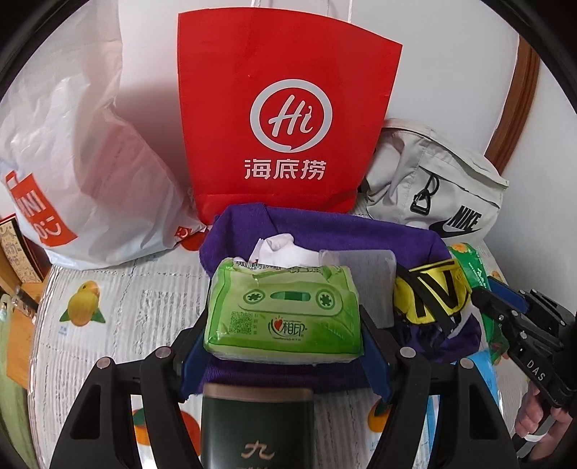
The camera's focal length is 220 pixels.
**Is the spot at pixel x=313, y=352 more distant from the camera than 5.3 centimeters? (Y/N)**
Y

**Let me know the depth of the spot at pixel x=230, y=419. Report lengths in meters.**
0.112

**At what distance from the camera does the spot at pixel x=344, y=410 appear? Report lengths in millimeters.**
171

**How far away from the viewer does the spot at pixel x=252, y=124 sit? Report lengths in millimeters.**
196

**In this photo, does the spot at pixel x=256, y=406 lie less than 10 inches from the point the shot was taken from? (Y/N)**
Y

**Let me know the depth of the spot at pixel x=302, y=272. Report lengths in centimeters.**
10.6

